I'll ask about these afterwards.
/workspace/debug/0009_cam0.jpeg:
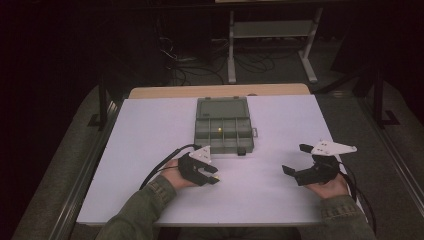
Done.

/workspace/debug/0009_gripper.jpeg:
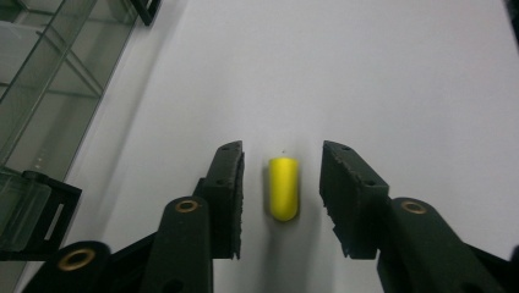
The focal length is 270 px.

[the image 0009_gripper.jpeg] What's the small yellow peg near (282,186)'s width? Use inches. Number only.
0.5
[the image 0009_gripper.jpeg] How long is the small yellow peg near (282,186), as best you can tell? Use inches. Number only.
1.0
